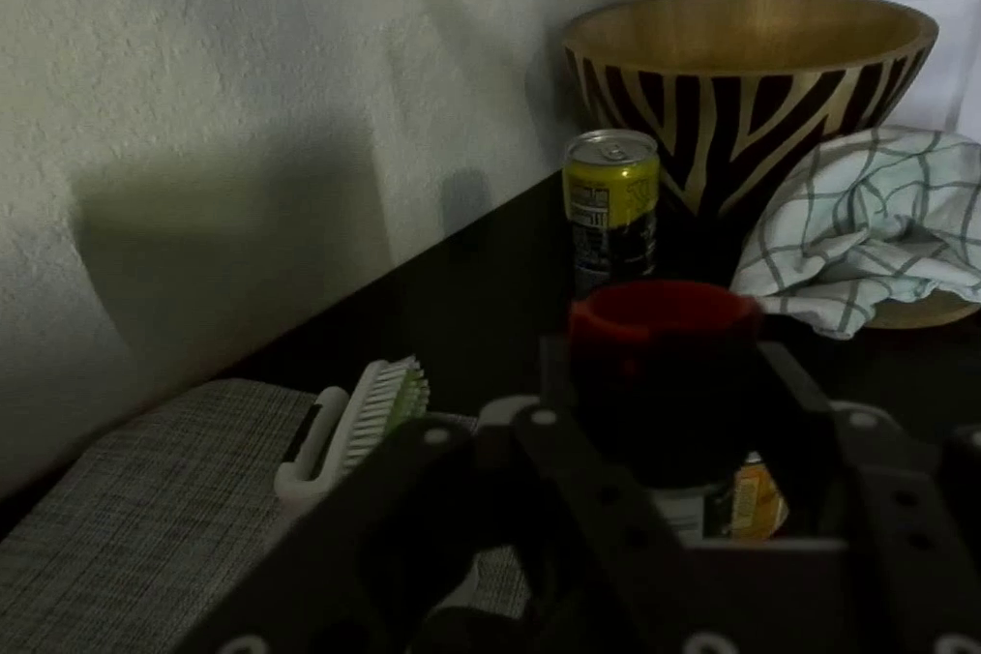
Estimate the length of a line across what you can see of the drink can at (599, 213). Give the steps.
Physical size ≈ 5.3 cm
Opposite edges: (566, 216), (655, 209)
Apparent size = √((655 − 566)² + (216 − 209)²) = 89 px
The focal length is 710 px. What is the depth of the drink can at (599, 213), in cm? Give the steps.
Depth = focal length × physical size ÷ apparent size = 710 × 5.3 ÷ 89 = 42.3 cm
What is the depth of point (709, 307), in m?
0.159
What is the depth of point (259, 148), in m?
0.486
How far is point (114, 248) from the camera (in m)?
0.430
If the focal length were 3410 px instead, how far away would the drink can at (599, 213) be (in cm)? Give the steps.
Depth = focal length × physical size ÷ apparent size = 3410 × 5.3 ÷ 89 = 203.1 cm
